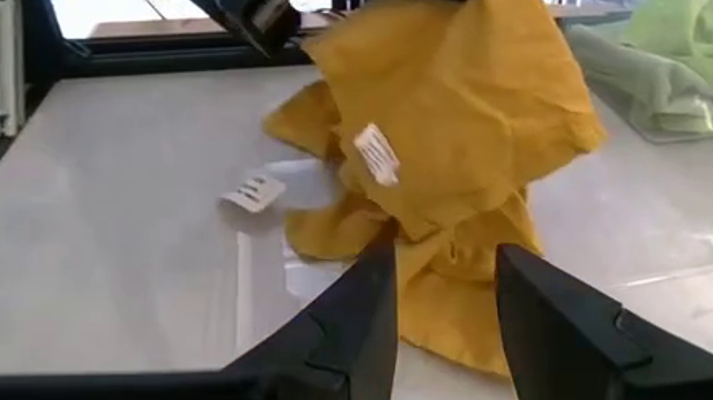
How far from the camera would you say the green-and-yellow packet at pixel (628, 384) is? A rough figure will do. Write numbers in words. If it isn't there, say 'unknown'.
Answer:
unknown
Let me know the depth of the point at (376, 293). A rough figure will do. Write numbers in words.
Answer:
Eight centimetres.
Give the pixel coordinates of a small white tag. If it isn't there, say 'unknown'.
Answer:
(251, 190)
